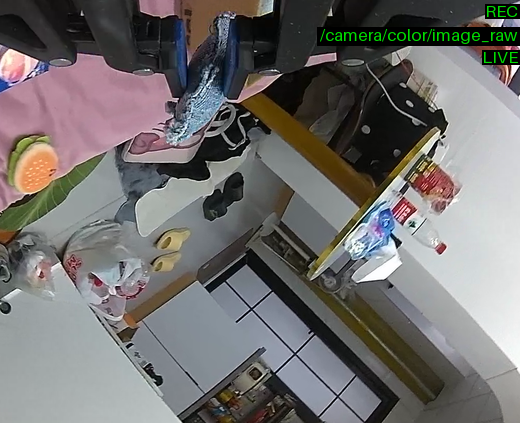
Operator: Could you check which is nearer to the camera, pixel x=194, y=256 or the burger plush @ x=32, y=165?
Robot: burger plush @ x=32, y=165
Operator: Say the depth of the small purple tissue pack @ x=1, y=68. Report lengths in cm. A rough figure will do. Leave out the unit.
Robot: 23
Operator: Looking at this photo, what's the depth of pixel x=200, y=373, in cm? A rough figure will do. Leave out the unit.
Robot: 224
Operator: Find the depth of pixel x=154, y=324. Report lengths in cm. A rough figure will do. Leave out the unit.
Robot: 234
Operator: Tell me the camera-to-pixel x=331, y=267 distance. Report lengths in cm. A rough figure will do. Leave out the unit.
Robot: 299
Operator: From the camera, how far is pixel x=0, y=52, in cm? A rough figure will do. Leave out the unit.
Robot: 21
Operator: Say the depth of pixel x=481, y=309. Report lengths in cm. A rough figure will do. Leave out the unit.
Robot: 149
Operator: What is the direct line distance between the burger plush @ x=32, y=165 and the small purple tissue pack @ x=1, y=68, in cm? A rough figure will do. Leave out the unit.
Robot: 11
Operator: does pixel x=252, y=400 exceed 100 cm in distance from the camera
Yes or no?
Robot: yes
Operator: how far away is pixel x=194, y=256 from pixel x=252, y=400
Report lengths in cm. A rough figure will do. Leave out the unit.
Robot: 115
